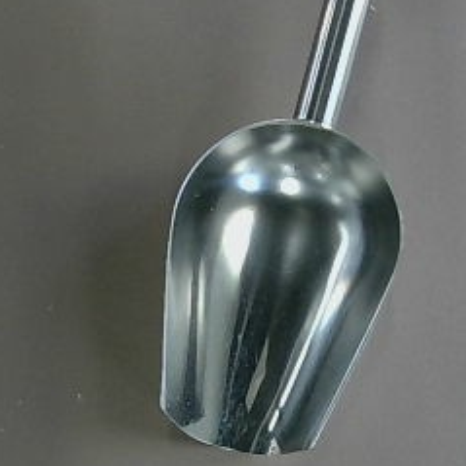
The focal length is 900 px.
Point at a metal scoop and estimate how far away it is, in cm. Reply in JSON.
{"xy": [287, 227], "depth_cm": 39.9}
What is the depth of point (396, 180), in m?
0.425
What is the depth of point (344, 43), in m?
0.377
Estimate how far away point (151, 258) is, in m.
0.420
